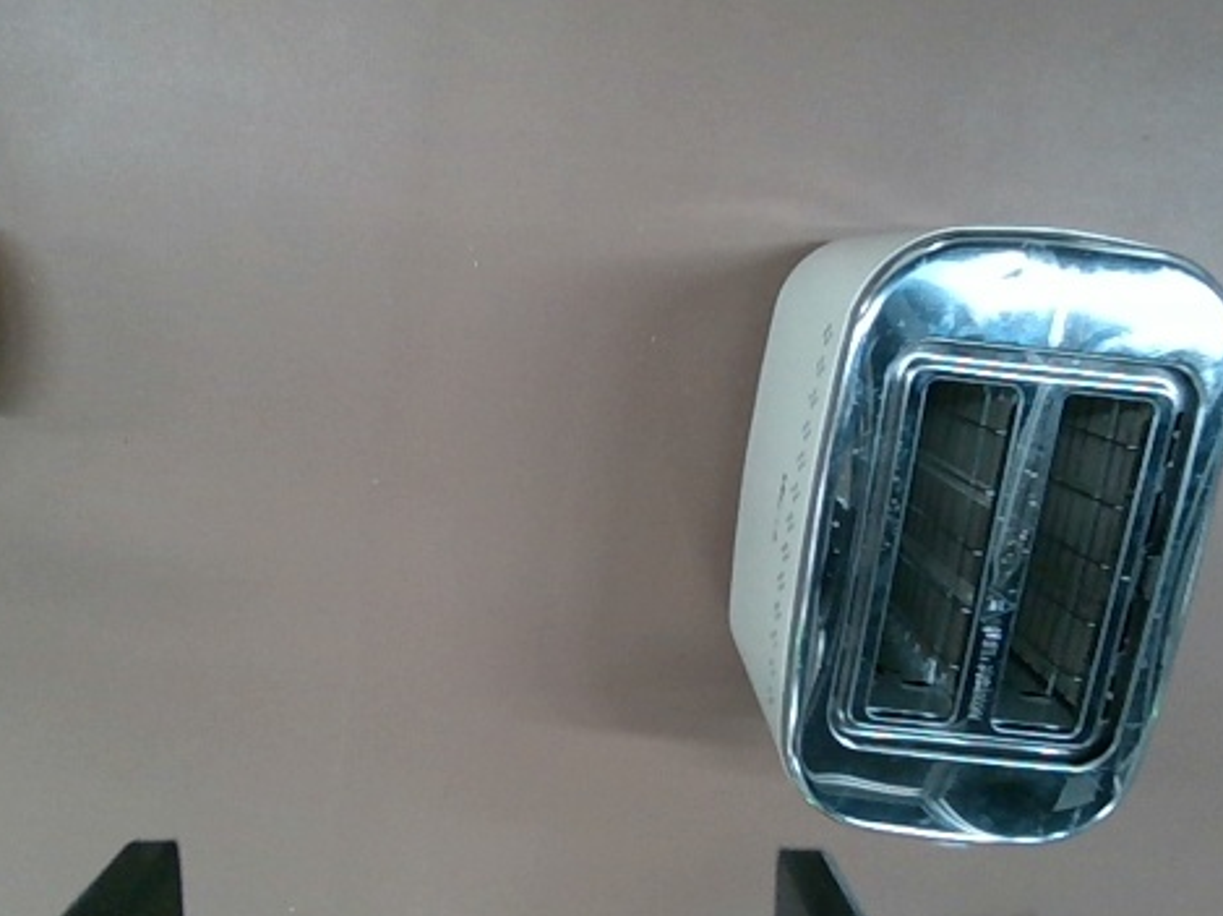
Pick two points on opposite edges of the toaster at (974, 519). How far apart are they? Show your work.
Real span ~ 24.9 cm
Edge pixels: (923, 833), (1023, 228)
Span in the image = sqrt((1023 - 923)**2 + (833 - 228)**2) = 613 px
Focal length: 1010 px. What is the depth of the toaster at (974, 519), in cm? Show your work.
Distance from the camera = focal length * real span / span in the image = 1010 * 24.9 / 613 = 41.0 cm
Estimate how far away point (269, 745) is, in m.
0.624
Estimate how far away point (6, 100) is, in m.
0.539
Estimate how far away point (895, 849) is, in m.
0.630
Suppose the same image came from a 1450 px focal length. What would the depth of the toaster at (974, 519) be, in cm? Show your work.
Distance from the camera = focal length * real span / span in the image = 1450 * 24.9 / 613 = 58.9 cm
